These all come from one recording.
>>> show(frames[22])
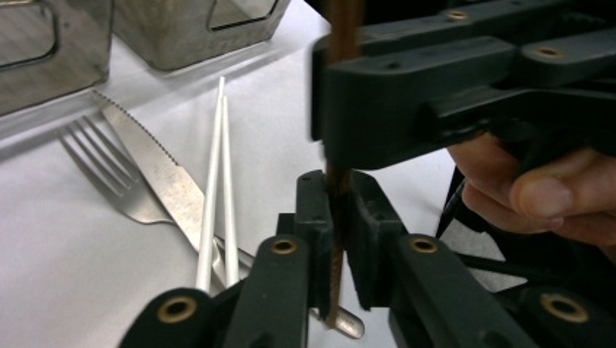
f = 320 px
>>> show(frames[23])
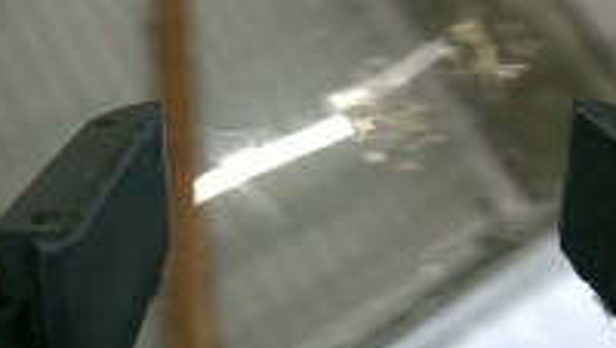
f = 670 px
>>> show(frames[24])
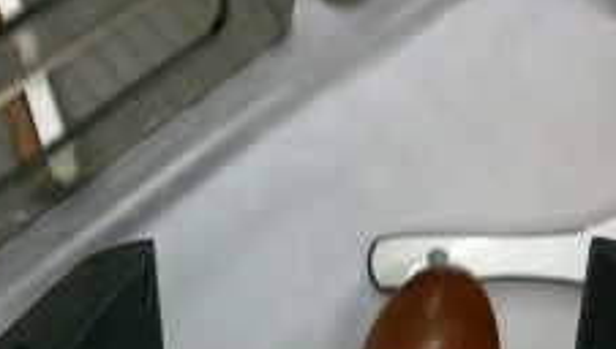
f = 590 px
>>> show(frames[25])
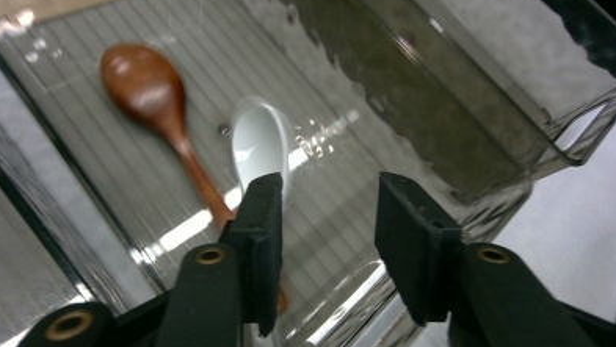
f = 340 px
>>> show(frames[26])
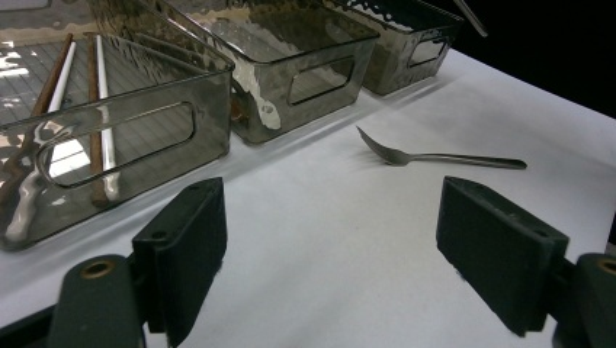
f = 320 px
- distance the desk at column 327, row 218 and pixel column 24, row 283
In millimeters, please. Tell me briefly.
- Best guess: 175 mm.
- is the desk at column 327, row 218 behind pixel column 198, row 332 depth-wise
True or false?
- true
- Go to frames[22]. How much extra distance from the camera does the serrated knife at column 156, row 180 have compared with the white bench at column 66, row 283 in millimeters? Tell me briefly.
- 38 mm, approximately.
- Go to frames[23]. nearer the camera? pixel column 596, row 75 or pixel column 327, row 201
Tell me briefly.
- Pixel column 327, row 201 is nearer the lens.
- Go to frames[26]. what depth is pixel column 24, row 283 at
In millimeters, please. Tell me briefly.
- It's 160 mm away.
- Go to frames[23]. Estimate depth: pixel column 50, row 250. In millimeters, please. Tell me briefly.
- Close to 65 mm.
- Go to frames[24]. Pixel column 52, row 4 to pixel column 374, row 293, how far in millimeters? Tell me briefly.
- approx 117 mm
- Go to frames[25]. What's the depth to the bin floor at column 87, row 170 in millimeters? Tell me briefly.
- About 174 mm.
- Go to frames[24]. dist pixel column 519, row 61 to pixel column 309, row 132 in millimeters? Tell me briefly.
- My estimate is 84 mm.
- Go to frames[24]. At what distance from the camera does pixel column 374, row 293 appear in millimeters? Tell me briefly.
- It's 182 mm away.
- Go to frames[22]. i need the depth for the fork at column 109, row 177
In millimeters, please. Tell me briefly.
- 167 mm.
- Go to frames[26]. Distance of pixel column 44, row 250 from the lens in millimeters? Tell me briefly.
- Roughly 174 mm.
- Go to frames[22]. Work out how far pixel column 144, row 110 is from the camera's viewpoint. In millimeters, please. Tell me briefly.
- The depth is 203 mm.
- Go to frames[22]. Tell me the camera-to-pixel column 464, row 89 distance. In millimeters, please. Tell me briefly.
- Roughly 64 mm.
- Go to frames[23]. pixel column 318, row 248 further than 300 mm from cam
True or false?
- false
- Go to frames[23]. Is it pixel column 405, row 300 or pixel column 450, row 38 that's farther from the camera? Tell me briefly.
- Pixel column 450, row 38 sits farther back.
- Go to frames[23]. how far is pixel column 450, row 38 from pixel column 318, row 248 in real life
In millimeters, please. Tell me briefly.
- They're about 104 mm apart.
